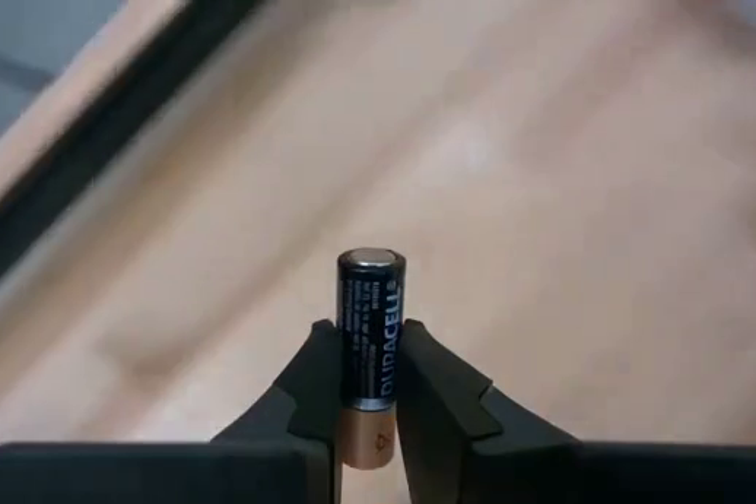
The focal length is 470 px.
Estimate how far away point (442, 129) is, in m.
0.23
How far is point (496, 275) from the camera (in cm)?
23.6
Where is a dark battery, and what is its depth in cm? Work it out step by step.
Position in the image: (371, 268)
Edges: (371, 249), (371, 411)
Span in the image = 411 − 249 = 162 px
True span ≈ 3.2 cm
Depth = focal length × true span / span in the image = 470 × 3.2 / 162 = 9.3 cm
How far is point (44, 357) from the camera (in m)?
0.23
